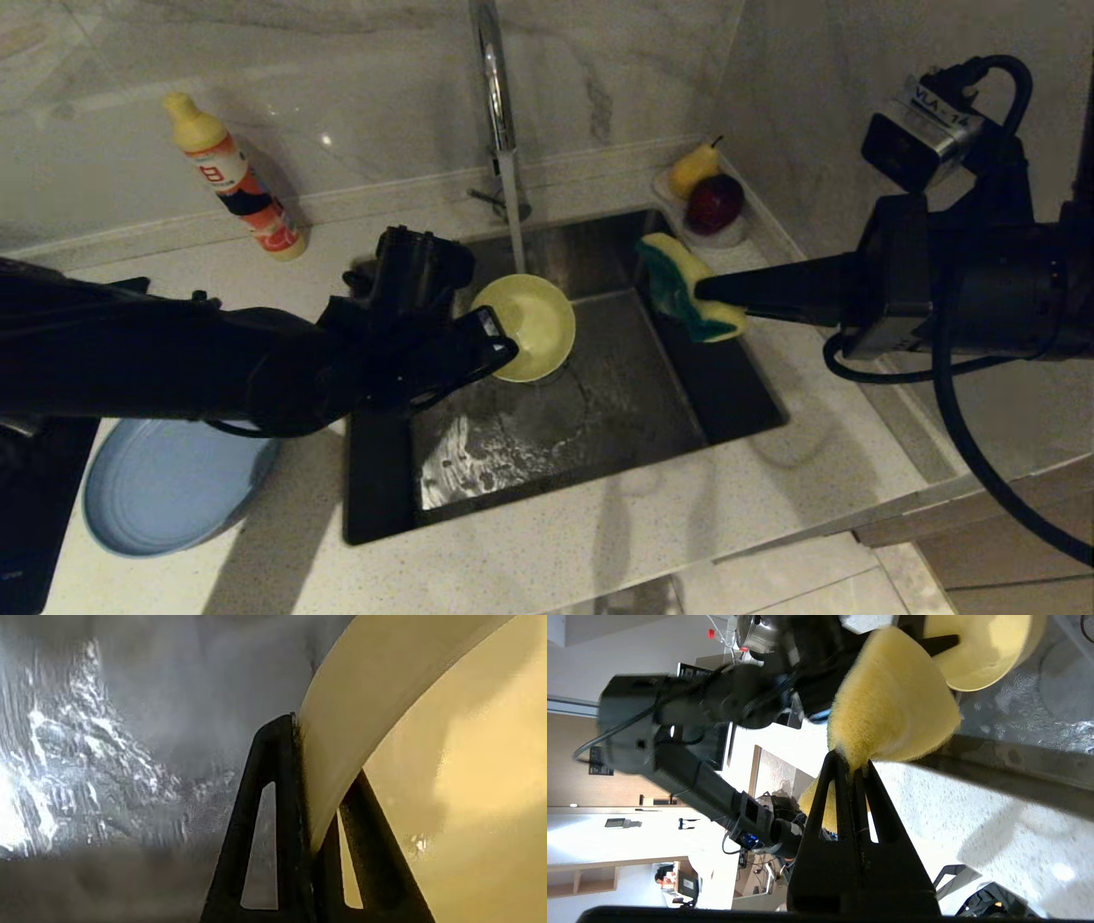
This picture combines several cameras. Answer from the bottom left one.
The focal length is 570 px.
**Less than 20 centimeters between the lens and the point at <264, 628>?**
no

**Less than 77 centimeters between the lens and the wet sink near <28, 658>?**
yes

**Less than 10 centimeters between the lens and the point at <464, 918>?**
no

